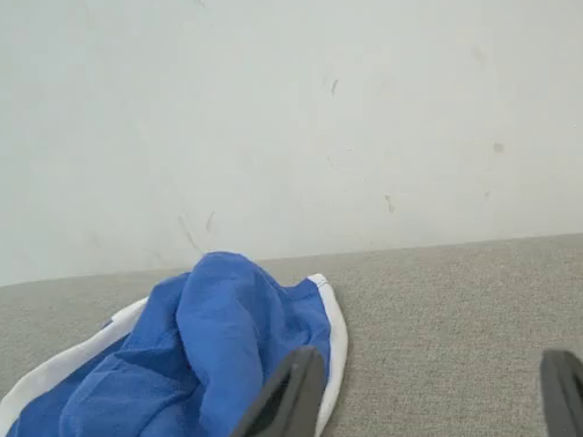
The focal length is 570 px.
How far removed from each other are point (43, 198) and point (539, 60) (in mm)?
627

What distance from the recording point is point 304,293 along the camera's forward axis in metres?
0.402

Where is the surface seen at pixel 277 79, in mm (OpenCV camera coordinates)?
(-11, -137, 611)

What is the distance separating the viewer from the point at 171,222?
29.72 inches

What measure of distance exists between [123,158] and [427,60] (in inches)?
14.94

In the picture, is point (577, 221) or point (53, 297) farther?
point (53, 297)

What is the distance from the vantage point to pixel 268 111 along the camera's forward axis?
2.076 ft

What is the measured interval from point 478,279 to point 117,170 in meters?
0.502

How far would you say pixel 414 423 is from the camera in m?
0.257

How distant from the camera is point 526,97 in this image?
1.687ft

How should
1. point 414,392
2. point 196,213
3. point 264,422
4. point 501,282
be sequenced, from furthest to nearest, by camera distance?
point 196,213, point 501,282, point 414,392, point 264,422

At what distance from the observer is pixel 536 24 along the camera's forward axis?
1.596 feet

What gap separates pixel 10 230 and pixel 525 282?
73.2 cm

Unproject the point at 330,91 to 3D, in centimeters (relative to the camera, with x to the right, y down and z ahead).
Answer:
(4.0, -12.4, 59.4)

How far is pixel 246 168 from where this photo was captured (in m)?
0.675

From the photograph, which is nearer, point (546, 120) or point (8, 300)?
point (546, 120)

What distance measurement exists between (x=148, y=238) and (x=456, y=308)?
517 millimetres

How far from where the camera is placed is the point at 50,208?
824 millimetres

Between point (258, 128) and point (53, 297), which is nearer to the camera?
point (53, 297)

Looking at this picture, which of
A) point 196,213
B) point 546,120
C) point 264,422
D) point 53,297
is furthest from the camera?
point 196,213

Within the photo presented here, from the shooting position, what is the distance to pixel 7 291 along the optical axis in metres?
0.667

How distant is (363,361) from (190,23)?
429 mm

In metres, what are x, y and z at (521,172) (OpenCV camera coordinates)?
(0.225, -0.048, 0.545)
